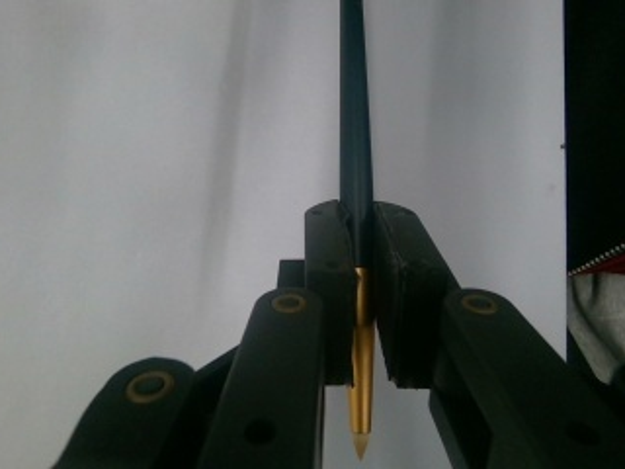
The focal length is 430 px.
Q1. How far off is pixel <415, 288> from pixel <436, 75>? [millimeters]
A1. 140

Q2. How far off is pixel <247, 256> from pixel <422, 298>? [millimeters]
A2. 109

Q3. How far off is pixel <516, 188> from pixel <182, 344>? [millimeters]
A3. 154

